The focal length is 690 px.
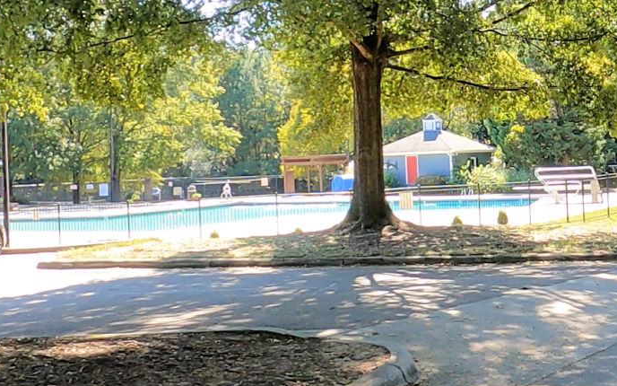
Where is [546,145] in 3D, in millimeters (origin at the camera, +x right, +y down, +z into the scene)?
(14784, -2924, 43009)

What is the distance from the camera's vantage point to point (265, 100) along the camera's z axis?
211ft

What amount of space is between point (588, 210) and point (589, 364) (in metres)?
21.0

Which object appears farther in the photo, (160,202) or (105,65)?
(160,202)

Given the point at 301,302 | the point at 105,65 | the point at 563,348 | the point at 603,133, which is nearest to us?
the point at 563,348

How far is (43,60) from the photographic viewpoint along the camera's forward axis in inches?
502

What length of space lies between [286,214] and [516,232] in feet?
66.6

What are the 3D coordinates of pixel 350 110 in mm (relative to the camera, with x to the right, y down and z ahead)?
(1368, -2692, 22692)

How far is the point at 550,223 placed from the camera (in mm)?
20785

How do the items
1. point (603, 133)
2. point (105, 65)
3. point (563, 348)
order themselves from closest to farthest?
point (563, 348), point (105, 65), point (603, 133)

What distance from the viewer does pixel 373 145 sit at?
1697 cm

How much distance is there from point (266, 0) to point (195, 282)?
4.95 meters

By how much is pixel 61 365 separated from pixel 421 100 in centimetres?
1693

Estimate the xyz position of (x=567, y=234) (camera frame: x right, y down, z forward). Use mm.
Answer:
(5903, 951, 15819)

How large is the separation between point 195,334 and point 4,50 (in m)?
6.59

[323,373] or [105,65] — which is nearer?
[323,373]

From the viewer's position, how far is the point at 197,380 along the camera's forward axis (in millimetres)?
5369

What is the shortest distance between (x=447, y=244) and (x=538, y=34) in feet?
20.4

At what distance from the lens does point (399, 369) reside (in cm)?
562

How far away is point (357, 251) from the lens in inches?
562

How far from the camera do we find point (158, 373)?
556 cm

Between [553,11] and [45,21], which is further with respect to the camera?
[553,11]

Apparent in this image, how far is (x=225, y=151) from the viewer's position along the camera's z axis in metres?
58.9
